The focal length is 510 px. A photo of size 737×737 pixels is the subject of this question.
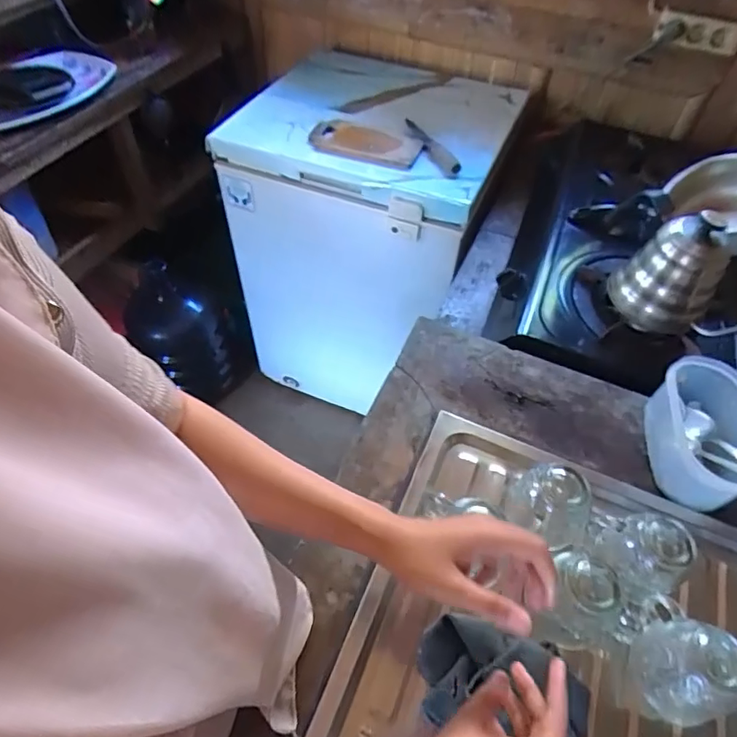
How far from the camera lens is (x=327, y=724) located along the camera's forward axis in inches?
17.66

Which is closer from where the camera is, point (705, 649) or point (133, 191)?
point (705, 649)

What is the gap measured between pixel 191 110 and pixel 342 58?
1.482 feet

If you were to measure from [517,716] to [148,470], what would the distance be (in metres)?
0.343

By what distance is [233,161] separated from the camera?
44.51 inches

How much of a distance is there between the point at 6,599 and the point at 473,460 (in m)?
0.506

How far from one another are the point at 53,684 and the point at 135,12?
157.5 centimetres

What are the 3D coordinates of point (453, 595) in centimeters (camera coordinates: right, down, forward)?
(6.0, 15.9, 35.9)

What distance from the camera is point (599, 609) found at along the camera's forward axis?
447 millimetres

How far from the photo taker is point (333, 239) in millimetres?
1146

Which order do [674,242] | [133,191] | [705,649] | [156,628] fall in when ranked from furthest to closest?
[133,191] > [674,242] > [705,649] > [156,628]

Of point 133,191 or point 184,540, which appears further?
point 133,191

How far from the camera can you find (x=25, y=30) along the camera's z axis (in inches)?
48.07

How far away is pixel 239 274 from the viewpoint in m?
1.423

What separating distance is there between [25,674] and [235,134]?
1.142 metres

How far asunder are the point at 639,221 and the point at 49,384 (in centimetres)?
99.6

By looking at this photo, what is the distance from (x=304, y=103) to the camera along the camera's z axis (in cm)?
121.7

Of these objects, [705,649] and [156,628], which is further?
[705,649]

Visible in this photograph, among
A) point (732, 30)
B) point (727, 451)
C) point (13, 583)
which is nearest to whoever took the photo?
point (13, 583)

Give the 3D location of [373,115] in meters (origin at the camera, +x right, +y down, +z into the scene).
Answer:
(0.012, -0.661, 1.337)

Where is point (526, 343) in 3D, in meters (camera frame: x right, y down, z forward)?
(0.228, -0.036, 0.741)

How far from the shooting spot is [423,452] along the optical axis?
61.0cm

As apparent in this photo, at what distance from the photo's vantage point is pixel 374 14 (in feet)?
4.643
